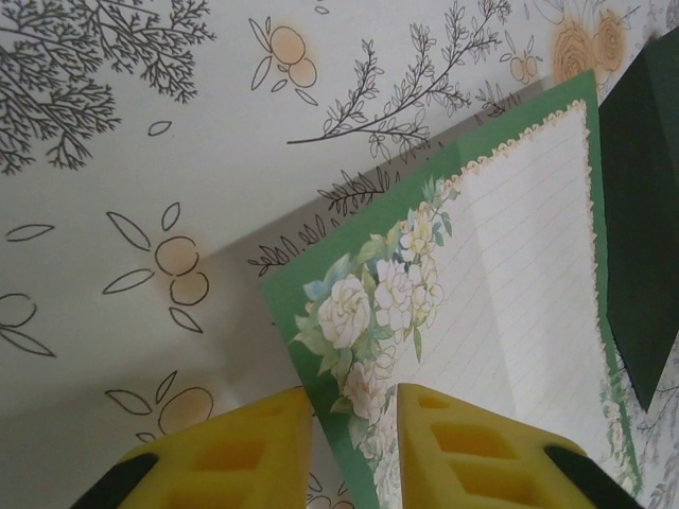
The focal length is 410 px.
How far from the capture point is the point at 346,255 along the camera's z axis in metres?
0.10

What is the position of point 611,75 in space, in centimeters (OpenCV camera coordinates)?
(14.0, -9.4, 21.4)

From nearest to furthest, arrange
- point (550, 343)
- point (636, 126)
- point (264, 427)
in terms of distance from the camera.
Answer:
point (264, 427)
point (550, 343)
point (636, 126)

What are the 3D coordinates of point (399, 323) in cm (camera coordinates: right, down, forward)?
(1.6, 1.9, 11.6)

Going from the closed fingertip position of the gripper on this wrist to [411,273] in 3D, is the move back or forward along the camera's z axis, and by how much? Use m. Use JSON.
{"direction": "forward", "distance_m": 0.023}

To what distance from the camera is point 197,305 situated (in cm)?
9.7

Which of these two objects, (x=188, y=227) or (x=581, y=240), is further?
(x=581, y=240)

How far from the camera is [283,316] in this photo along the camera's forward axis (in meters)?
0.09

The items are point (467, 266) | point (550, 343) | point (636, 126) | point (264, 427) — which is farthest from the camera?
point (636, 126)

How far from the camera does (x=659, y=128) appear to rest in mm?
248

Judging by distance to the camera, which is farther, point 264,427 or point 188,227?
point 188,227

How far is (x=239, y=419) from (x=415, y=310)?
0.06 meters

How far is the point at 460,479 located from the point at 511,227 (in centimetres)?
11.4

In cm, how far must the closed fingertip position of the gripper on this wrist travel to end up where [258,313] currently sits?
3.3

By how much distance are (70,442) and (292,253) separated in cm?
6.3

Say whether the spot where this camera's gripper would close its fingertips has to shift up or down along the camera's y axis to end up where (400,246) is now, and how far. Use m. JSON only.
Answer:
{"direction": "up", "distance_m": 0.037}

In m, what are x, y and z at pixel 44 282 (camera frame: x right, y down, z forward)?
(-0.059, 0.005, 0.080)

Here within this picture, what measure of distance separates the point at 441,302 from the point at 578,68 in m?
0.15

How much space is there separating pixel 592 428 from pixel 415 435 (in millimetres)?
193

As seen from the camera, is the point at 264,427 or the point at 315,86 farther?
the point at 315,86

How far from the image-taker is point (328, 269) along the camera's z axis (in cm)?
9.5

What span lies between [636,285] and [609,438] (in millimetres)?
87

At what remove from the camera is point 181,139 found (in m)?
0.09

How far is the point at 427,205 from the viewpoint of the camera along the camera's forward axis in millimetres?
120

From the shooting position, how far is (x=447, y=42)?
0.14 m

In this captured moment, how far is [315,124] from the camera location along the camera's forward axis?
11.4 cm

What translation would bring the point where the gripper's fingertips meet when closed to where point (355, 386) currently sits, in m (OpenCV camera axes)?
(0.001, -0.001, 0.012)
